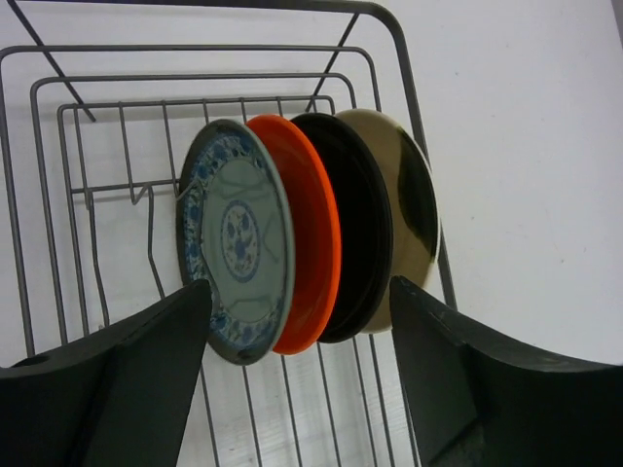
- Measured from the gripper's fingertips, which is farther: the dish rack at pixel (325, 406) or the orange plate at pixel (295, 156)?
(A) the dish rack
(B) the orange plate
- A
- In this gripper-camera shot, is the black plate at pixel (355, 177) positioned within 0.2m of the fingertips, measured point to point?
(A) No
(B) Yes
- B
